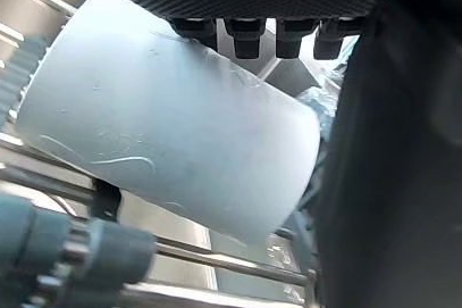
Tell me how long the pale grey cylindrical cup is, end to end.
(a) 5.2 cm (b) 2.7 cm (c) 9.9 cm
c

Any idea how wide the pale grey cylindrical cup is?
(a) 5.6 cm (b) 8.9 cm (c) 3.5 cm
a

